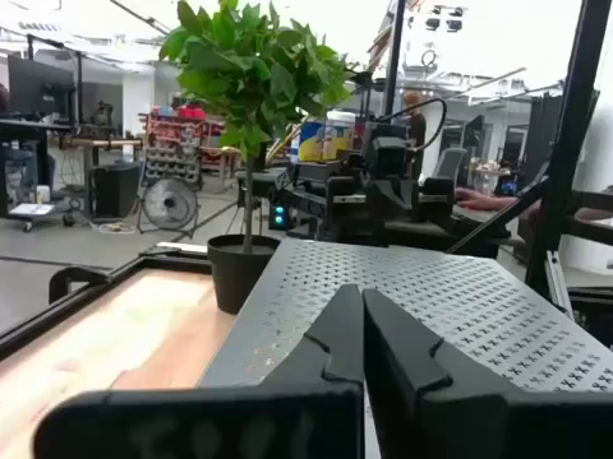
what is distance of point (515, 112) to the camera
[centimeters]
Around 400.4 centimeters.

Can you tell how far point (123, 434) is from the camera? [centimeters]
Looks like 3.7 centimeters.

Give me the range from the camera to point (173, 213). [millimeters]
3687 millimeters.

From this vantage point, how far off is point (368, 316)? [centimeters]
Depth: 8.6 centimeters.

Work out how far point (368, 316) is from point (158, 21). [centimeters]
About 504.8 centimeters apart.

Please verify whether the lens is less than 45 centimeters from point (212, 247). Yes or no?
no

